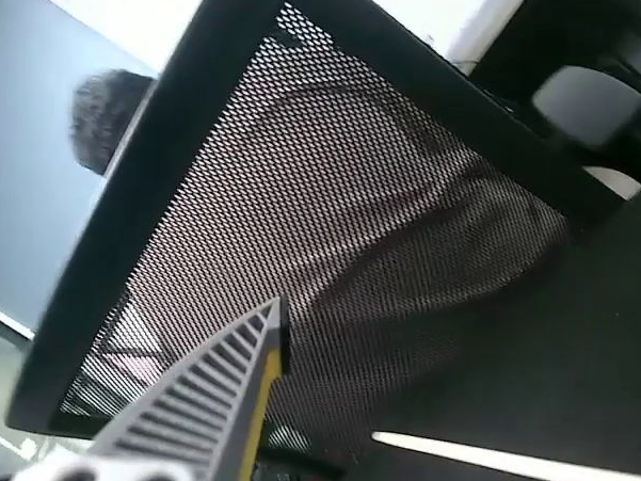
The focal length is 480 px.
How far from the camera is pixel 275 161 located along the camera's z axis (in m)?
0.32

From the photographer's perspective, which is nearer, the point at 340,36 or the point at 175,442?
the point at 175,442

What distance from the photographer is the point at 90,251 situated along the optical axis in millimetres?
320

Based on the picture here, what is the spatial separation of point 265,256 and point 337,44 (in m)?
0.15

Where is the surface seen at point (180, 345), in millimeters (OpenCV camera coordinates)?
(-111, 83, 387)

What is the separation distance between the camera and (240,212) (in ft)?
1.11

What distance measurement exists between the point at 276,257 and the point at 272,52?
139 mm

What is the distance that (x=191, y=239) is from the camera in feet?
1.13

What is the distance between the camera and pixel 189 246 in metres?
0.35

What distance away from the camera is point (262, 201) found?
1.096 feet

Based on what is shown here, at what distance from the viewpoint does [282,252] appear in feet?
1.15

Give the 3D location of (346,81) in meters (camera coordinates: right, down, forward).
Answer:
(0.016, -0.098, 0.299)

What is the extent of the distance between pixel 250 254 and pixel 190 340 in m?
0.09

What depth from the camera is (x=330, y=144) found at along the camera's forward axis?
0.32 metres

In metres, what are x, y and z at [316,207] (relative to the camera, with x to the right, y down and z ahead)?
(-0.003, -0.023, 0.335)

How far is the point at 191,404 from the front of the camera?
9.1 cm

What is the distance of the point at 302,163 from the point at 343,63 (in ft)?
0.22

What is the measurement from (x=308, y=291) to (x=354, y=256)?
4.4 cm

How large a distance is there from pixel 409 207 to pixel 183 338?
0.665 ft

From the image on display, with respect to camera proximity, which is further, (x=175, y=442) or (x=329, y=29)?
(x=329, y=29)
